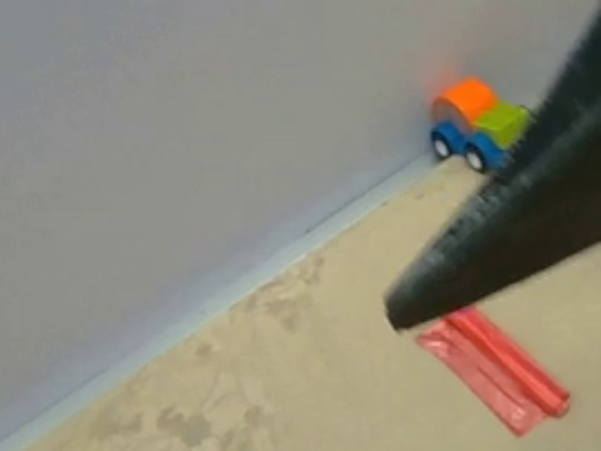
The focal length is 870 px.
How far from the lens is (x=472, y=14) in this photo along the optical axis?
0.759 meters

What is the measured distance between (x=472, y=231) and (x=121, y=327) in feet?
1.936

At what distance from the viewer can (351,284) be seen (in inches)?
27.55

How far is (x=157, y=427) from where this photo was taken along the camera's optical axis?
0.648 m

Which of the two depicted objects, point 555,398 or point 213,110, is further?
point 213,110

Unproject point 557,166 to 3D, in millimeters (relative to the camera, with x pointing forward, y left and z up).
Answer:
(143, -40, 9)

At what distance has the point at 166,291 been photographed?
0.721m

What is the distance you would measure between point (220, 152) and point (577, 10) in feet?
1.197

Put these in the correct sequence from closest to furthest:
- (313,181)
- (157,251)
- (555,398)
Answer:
(555,398) < (157,251) < (313,181)

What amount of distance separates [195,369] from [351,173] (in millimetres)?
222

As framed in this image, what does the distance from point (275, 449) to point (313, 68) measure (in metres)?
0.294

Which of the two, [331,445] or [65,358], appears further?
[65,358]

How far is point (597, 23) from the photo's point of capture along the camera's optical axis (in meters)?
0.139

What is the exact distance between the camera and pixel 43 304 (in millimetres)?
661

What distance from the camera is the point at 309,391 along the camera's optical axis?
0.637 meters

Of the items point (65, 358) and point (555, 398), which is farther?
point (65, 358)

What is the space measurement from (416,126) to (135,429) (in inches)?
14.12

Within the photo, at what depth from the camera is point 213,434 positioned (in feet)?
2.069

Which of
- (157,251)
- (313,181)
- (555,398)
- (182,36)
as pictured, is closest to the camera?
(555,398)

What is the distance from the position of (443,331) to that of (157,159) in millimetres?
247

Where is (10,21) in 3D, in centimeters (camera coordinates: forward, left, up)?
(55.2, 18.2, 12.7)

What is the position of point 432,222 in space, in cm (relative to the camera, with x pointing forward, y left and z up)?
(72.5, -10.6, 0.1)

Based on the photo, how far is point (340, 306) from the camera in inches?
27.04
